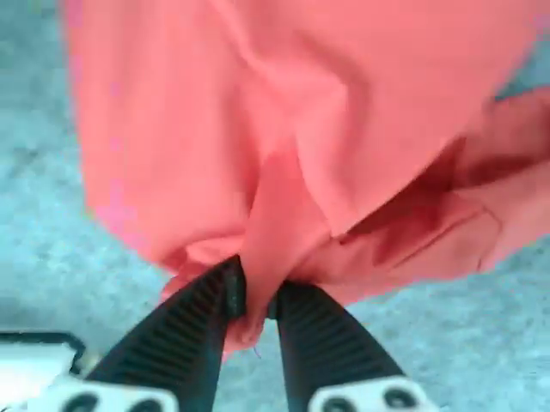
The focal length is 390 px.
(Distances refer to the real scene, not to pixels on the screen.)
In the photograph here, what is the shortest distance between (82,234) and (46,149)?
4.8 centimetres

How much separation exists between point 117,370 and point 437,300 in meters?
0.183

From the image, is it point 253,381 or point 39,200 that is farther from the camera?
point 253,381

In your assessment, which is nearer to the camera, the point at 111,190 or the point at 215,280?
the point at 215,280

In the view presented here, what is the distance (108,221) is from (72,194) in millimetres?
23

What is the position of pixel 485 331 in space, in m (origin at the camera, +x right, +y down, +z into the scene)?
(0.117, 0.073, 0.226)

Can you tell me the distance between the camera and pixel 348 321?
0.101 m

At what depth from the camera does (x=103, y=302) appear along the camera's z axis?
0.232 meters

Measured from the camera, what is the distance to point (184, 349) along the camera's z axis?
0.293ft

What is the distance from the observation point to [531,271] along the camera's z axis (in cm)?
20.3

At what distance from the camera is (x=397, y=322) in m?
0.226

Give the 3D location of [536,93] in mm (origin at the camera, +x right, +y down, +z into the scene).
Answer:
(101, -45, 154)

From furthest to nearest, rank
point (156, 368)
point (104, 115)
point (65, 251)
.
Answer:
point (65, 251)
point (104, 115)
point (156, 368)

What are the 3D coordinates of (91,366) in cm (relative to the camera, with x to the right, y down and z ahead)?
(-13.2, 11.1, 26.9)

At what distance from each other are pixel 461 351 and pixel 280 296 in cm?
16.6

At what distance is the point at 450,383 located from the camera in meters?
0.248

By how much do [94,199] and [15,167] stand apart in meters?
0.042

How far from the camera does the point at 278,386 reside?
25.9 cm

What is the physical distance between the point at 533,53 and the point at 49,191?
0.226 meters

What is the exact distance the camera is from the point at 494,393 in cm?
25.1

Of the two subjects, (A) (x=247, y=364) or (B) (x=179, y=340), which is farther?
(A) (x=247, y=364)

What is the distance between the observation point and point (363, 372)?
83 millimetres

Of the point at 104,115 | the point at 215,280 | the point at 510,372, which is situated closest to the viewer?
the point at 215,280
